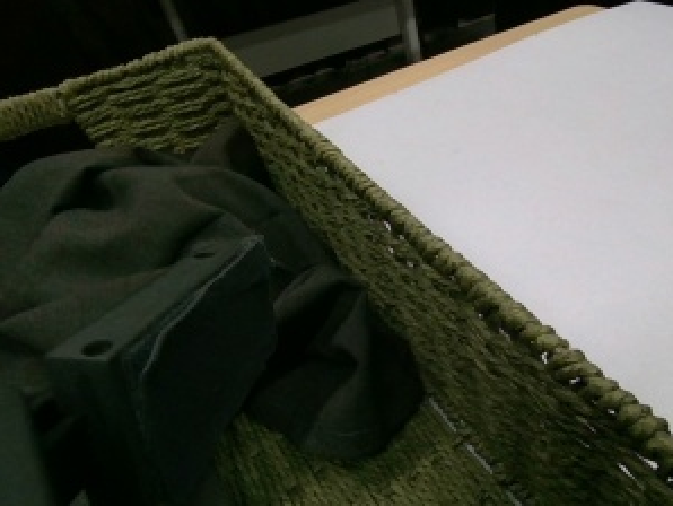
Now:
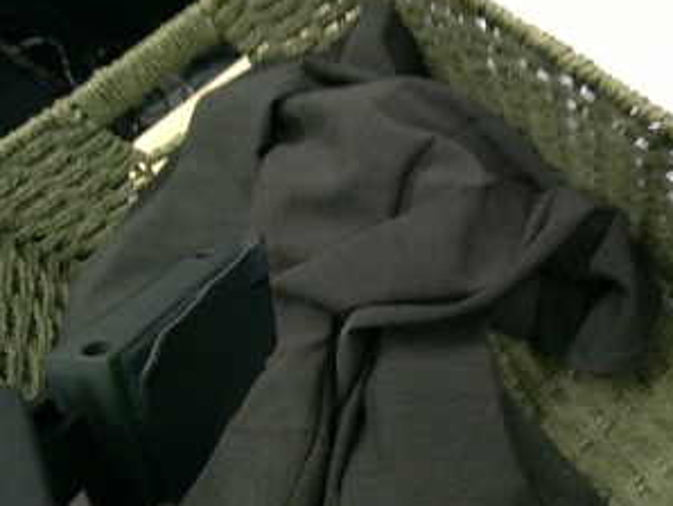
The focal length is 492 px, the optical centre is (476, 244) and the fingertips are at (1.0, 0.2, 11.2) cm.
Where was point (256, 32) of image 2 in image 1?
[109, 123]
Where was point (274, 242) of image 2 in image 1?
[28, 289]
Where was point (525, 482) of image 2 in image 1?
out of view
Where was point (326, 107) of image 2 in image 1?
[132, 176]
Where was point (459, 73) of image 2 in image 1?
[292, 189]
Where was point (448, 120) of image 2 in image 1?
[252, 211]
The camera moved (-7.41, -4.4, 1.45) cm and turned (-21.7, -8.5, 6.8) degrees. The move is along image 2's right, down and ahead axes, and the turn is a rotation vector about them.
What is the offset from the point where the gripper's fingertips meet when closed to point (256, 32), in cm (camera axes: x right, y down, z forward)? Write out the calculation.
In image 1: (109, 123)
Lens distortion: small
Corrected for the turn = (109, 123) rotated by (21.7, 8.5, -6.8) degrees = (143, -33)
Disparity in x = 143 - 256 = -113 px
Pixels from centre = 143 - 476 = -333 px
Depth = (focal length * move right - pixels from centre * move ahead) / disparity = (492 * (-7.41) - (-333) * 1.45) / (-113) = (-3645.72 - (-482.85)) / (-113) = -3162.87 / (-113) = 28.0 cm
Right of the camera ~ -12.7 cm
Down from the camera ~ -12.2 cm
Offset = (right, down, depth) - fingertips = (-12.7, -12.2, 28.0) - (1.0, 0.2, 11.2) = (-13.7, -12.4, 16.8) cm
Between the fingers? no
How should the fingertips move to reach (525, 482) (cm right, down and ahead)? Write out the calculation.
In image 1: out of view, so can't triangulate
Estimated depth ~ 15.7 cm
Right of the camera = (x - centre x) * depth / focal length = (525 - 476) * 15.7 / 492 = 1.6 cm
Down from the camera = (y - centre y) * depth / focal length = (482 - 244) * 15.7 / 492 = 7.6 cm
Offset = (right, down, depth) - fingertips = (1.6, 7.6, 15.7) - (1.0, 0.2, 11.2) = (0.6, 7.4, 4.5) cm
Between the fingers? no
